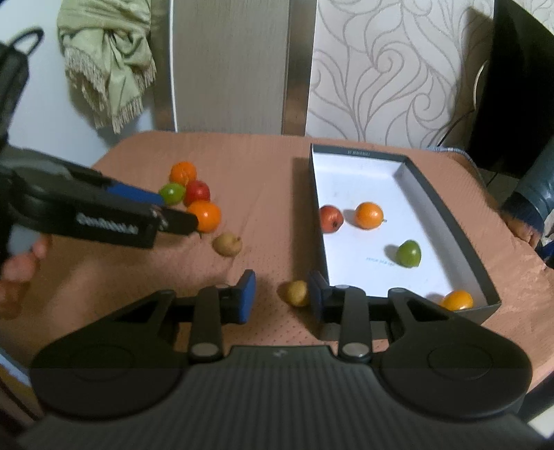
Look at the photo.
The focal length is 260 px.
* **which farther pixel [102, 180] or pixel [348, 322]:** Pixel [102, 180]
* **viewer distance to pixel [220, 165]:** 40.9 cm
* **pixel [131, 159] distance from viewpoint:** 42.4 cm
* **which farther pixel [122, 234] or pixel [170, 231]:** Pixel [170, 231]
* **spatial distance pixel [272, 338] to pixel [102, 180]:** 18.9 cm
* **range to pixel [272, 338]:** 18.7 cm
